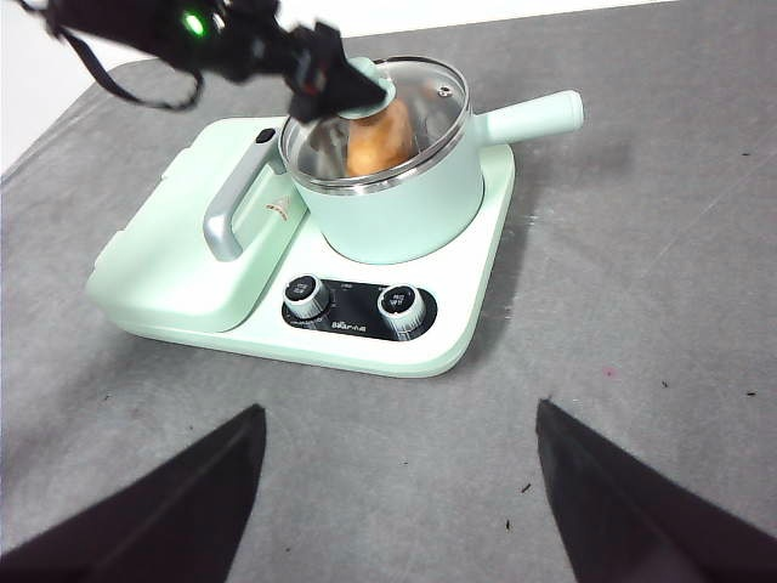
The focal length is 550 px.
- If the lid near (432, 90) were slid to the knob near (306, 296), which way would it move in the image, down or up?
= down
- Which direction, right or left, would a robot push the lid to get it to the knob?
= left
